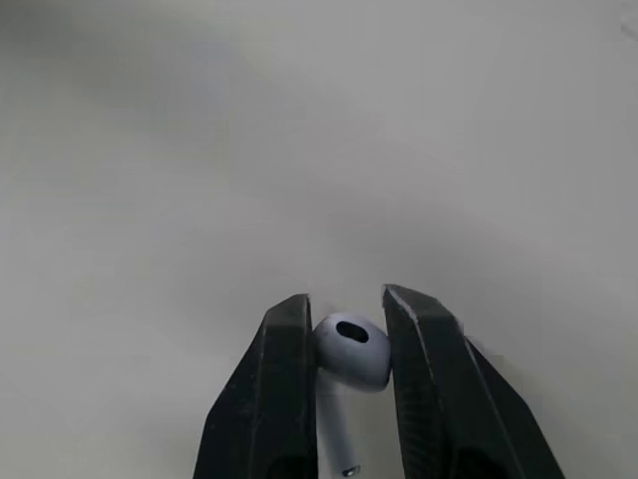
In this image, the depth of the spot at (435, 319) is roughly 7.7 centimeters.
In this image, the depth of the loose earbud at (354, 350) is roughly 8.7 centimeters.
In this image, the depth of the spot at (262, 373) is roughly 6.9 centimeters.
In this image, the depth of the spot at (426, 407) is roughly 6.7 centimeters.
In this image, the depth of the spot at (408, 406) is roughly 7.6 centimeters.
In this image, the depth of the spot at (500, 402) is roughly 6.5 centimeters.
